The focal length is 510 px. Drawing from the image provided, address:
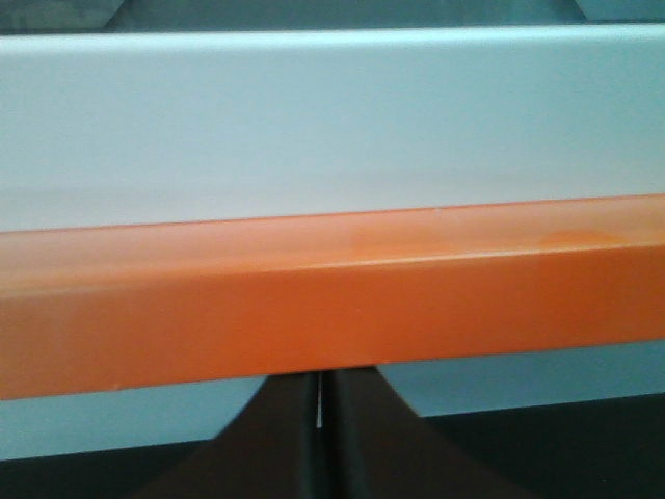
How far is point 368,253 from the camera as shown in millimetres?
90

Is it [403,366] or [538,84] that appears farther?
[403,366]

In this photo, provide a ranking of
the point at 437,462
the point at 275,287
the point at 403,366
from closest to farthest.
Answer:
the point at 437,462 < the point at 275,287 < the point at 403,366

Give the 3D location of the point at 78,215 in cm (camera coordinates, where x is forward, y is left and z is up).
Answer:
(10.7, 5.0, 0.2)

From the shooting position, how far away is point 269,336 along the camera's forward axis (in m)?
0.088

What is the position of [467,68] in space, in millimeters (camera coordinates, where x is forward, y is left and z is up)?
(99, -28, 31)

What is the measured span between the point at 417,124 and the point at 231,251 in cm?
4.5

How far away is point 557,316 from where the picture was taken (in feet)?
0.304

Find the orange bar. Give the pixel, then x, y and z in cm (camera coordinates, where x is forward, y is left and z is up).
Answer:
(333, 301), at (8.8, -0.2, -1.3)

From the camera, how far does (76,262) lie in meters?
0.089

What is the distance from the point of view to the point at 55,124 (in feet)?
0.318

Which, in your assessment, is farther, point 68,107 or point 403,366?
point 403,366

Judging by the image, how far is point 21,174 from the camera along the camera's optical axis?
101mm

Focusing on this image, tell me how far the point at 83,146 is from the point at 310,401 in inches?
2.54

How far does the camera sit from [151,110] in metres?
0.097

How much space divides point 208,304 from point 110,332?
0.054 ft

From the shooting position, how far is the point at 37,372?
0.087 metres

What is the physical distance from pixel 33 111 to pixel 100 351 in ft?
0.151
